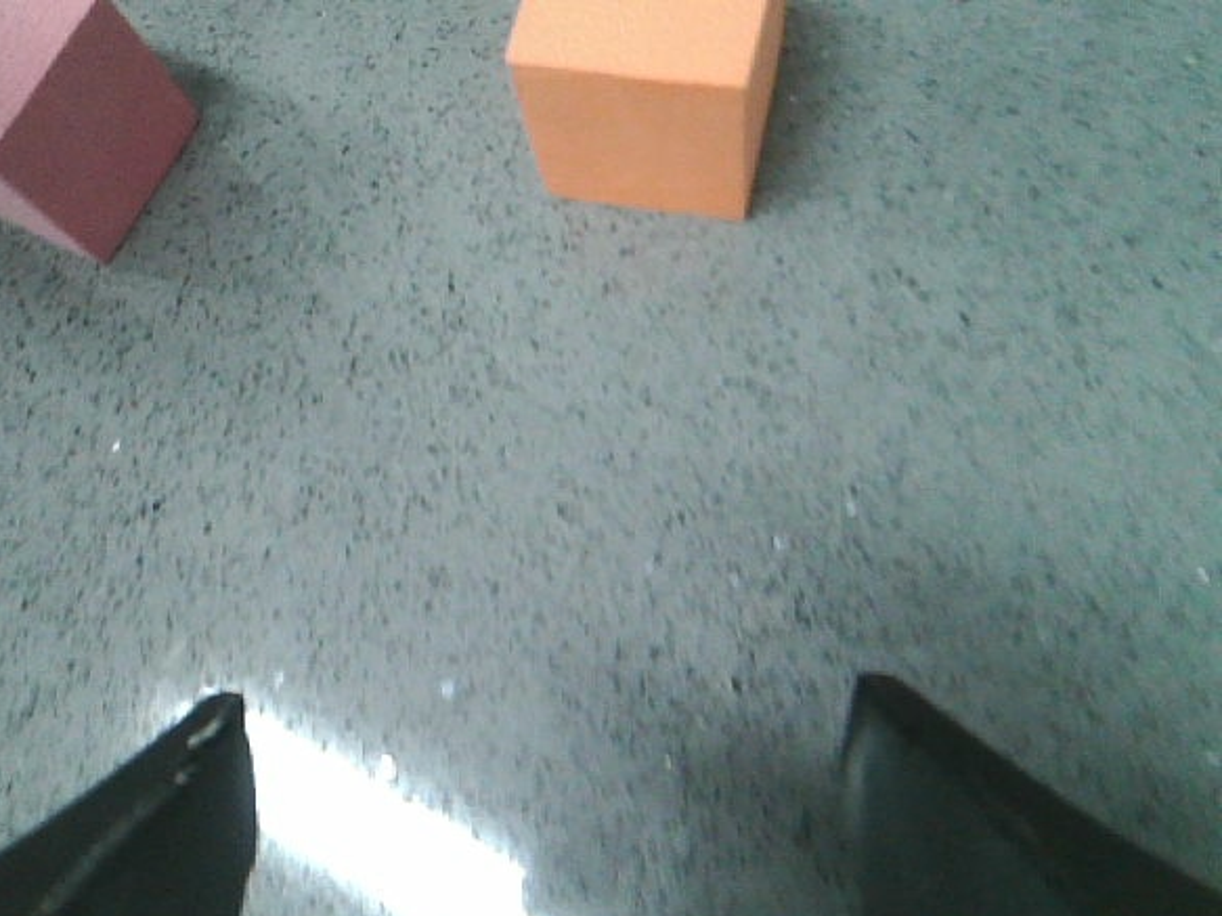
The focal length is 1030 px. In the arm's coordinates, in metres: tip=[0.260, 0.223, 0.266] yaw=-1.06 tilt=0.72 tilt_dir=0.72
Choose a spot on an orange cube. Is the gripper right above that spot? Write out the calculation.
Orange cube: at (642, 93)
Going straight down, the gripper lands at: (682, 804)
Offset right in the image ≈ 0.005 m (as if seen from straight overhead; perspective puts the point's pixel left of the landing spot)
Offset up in the image ≈ 0.163 m
Image right, in the arm's axes = (cos(yaw), sin(yaw)) = (cos(-1.06), sin(-1.06)) = (0.489, -0.872)
Image up, in the arm's axes = (-sin(yaw), cos(yaw)) = (0.872, 0.489)
Move = offset right × image right + offset up × image up = 0.005 × (0.489, -0.872) + 0.163 × (0.872, 0.489) = (0.145, 0.075) m
Goal = tip + move = (0.260, 0.223) + (0.145, 0.075) = (0.405, 0.298) m
Distance to move = √(0.145² + 0.075²) = 0.163 m
Lined up (within 0.02 m)? 0.163 ≥ 0.02, so no
